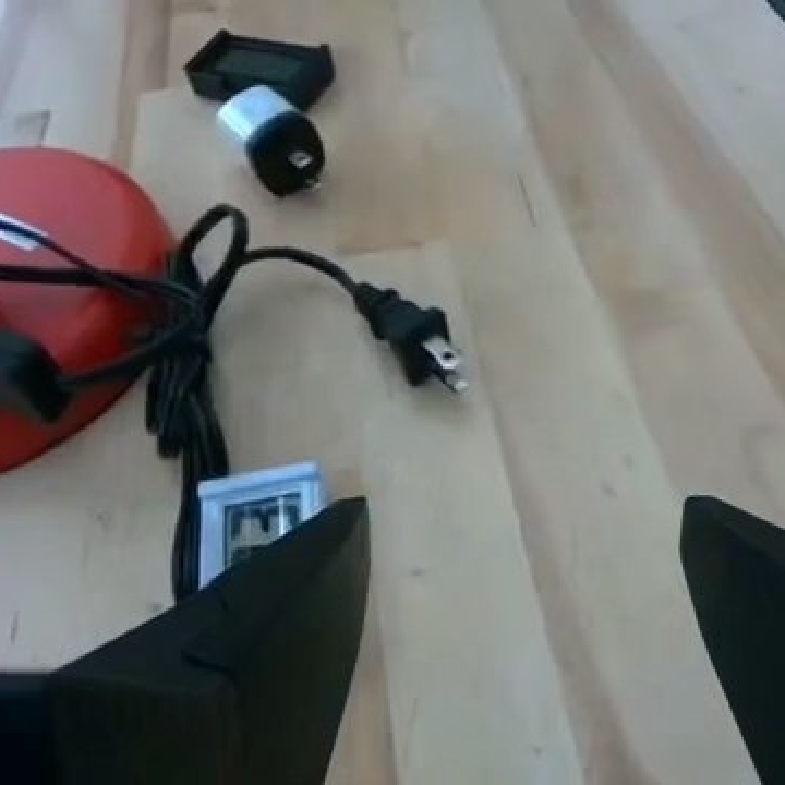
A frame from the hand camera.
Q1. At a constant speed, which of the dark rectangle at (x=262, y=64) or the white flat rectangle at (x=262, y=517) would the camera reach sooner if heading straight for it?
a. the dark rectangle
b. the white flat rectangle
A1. b. the white flat rectangle

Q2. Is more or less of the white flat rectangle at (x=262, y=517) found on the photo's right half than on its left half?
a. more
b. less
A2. b. less

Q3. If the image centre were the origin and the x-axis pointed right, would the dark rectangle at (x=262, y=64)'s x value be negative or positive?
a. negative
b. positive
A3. a. negative

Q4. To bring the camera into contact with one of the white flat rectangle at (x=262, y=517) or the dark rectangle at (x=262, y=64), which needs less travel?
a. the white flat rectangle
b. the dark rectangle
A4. a. the white flat rectangle

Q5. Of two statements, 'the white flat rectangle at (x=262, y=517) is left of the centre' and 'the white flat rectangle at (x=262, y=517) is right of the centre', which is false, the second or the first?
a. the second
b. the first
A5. a. the second

